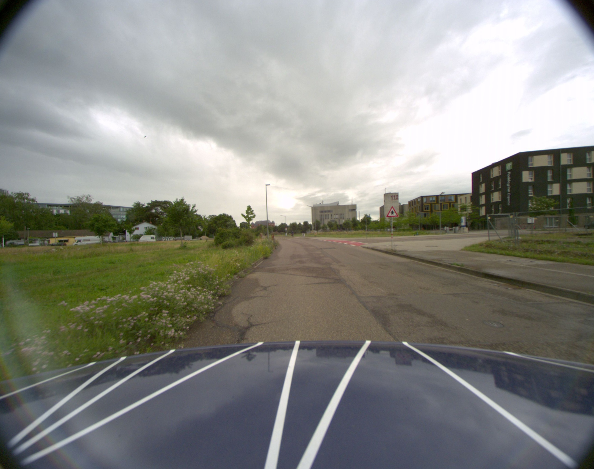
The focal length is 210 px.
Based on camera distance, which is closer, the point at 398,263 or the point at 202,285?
the point at 202,285

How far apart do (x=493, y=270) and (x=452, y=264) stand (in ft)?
4.94

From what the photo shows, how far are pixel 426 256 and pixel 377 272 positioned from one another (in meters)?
5.21

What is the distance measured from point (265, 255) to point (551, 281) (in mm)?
12105

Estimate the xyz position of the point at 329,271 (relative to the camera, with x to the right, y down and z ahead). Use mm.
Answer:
(1366, 1506, 9108)

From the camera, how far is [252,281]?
747cm

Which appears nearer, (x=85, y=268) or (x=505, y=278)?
(x=505, y=278)

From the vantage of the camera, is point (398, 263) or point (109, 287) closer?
point (109, 287)

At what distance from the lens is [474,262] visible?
8970 mm

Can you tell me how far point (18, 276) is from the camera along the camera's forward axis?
350 inches

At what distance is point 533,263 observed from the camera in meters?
7.95

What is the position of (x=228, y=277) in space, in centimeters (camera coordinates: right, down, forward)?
(-233, 135, 698)

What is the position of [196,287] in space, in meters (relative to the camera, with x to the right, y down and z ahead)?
(-2.35, 1.16, 4.80)

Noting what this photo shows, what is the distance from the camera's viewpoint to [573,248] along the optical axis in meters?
12.7

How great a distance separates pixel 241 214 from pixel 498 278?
1060 inches

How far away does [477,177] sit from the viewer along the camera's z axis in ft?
187

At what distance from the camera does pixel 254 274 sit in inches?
344

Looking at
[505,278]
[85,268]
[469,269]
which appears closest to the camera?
[505,278]

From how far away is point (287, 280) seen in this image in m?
7.35

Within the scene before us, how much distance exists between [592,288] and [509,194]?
192ft

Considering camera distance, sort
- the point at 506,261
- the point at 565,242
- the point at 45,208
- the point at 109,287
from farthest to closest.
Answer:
the point at 45,208 → the point at 565,242 → the point at 506,261 → the point at 109,287

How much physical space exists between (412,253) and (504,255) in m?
4.11

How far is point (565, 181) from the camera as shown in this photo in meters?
42.3
